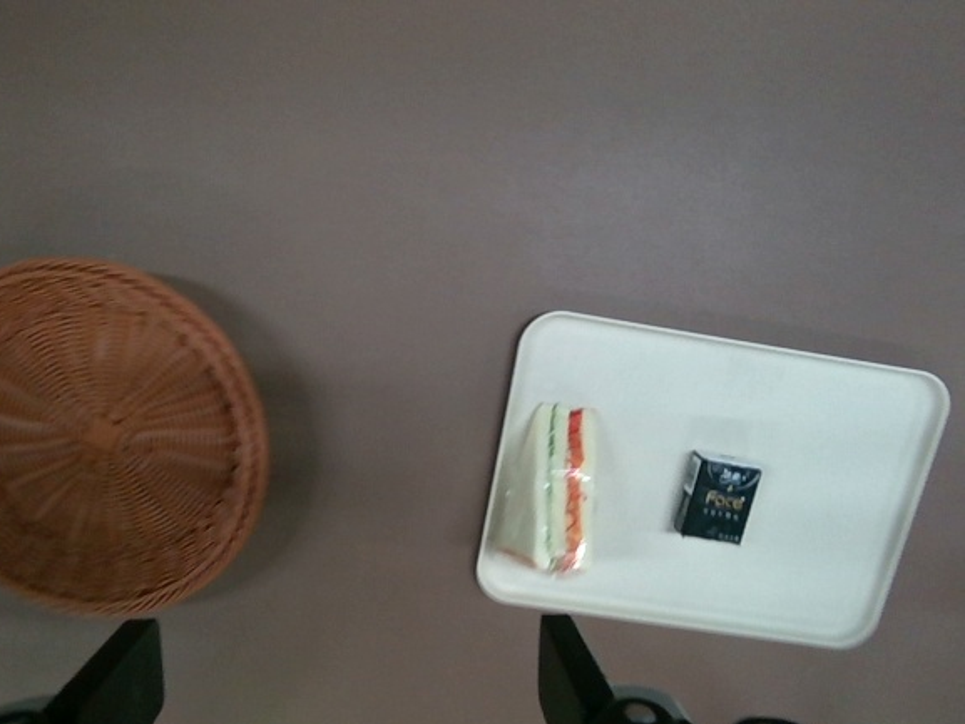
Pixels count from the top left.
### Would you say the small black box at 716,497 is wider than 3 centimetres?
Yes

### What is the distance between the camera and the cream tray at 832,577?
Somewhere near 60.1 centimetres.

